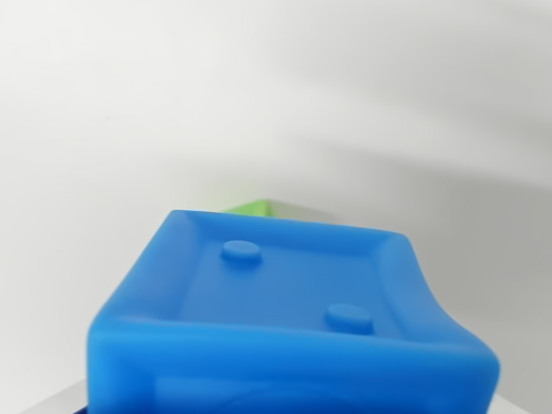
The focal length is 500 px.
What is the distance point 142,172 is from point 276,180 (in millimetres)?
64

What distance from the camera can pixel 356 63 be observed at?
0.747ft

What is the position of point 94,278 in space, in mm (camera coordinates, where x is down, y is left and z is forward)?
(36, 91, 257)

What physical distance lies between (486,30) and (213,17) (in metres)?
0.121

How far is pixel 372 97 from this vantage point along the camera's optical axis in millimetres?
231

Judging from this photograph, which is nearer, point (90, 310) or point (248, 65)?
point (248, 65)

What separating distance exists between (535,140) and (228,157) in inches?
5.68

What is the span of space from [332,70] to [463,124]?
0.217 ft

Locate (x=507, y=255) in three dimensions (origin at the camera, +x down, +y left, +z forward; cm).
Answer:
(2.4, -11.6, 24.8)

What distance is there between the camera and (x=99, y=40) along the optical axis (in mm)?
228

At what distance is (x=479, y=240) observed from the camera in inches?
9.72

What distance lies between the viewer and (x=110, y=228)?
9.84 inches

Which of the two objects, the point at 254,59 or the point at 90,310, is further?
the point at 90,310

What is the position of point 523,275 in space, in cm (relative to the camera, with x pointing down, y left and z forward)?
(3.4, -12.5, 25.1)

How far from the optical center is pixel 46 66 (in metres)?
0.232

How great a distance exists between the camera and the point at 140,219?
24.8 cm

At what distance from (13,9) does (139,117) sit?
0.069m

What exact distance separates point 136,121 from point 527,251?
0.654 feet

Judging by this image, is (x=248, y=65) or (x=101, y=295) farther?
(x=101, y=295)

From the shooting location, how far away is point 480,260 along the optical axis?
249mm

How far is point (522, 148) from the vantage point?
0.235m
